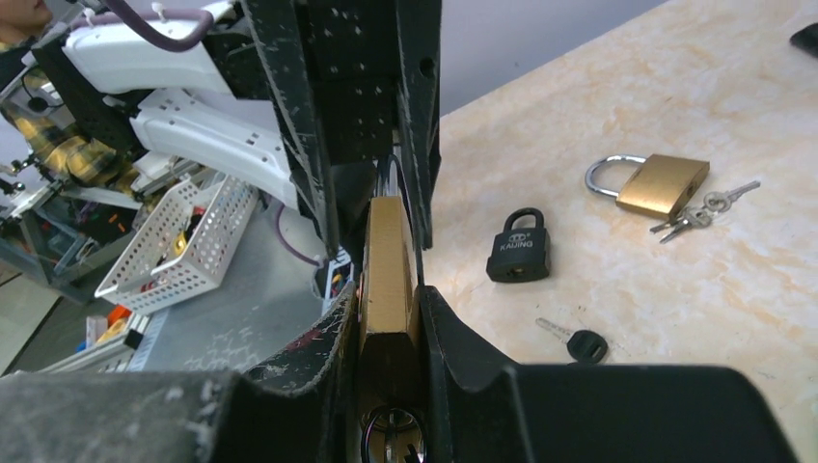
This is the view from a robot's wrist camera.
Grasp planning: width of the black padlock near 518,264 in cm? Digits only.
5

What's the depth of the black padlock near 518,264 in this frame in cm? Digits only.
38

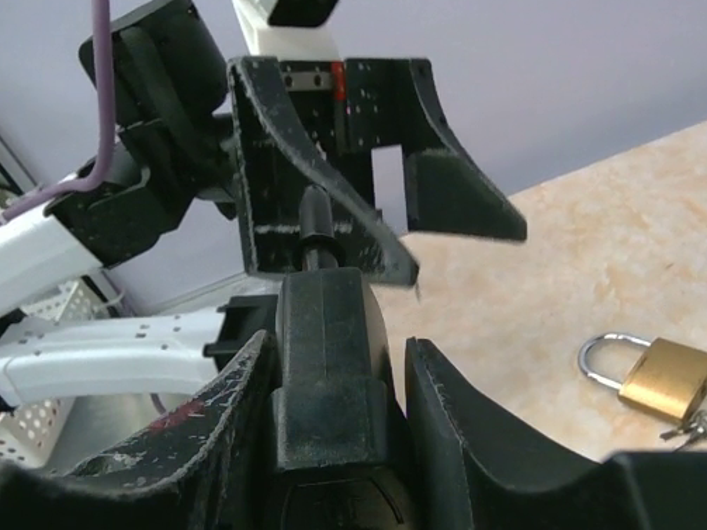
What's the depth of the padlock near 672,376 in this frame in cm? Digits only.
45

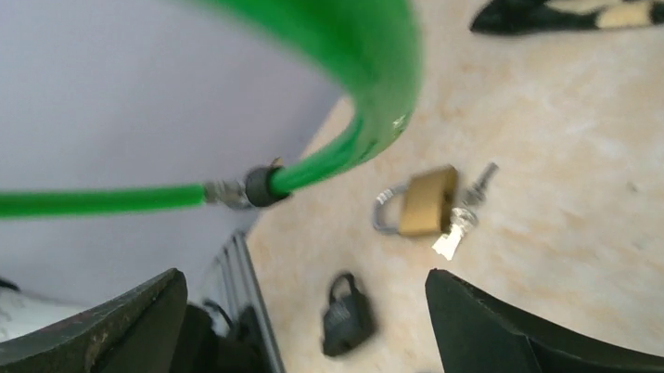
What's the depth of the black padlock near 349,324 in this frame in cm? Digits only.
38

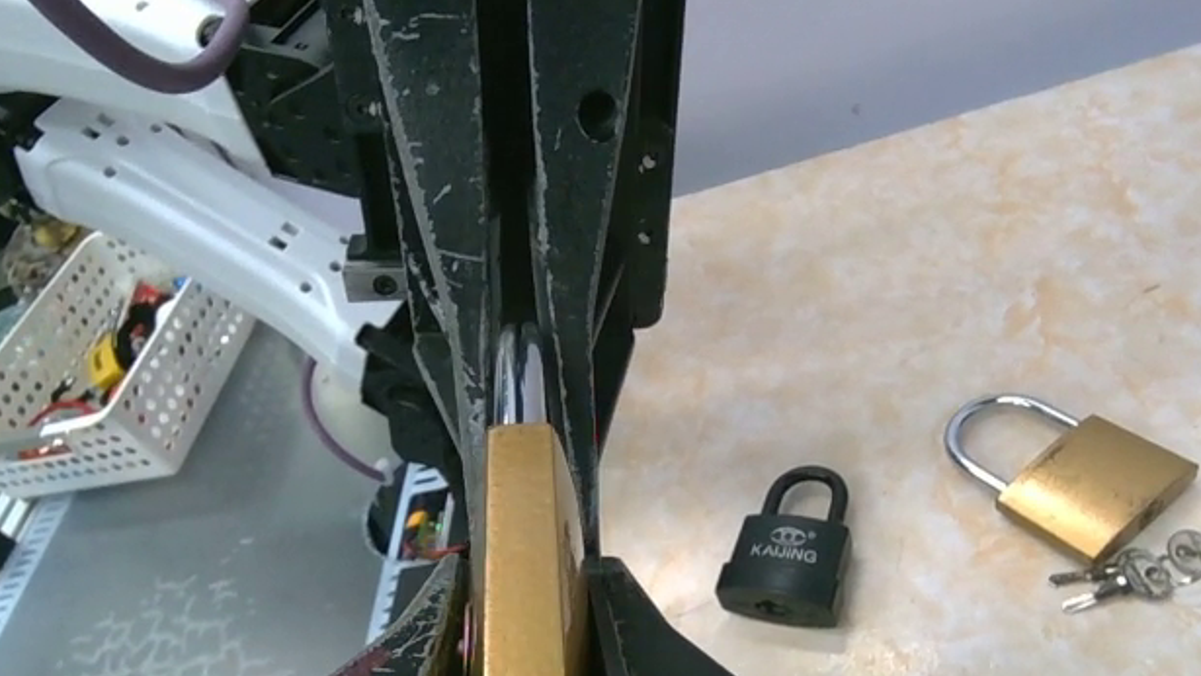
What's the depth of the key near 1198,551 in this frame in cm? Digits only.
35

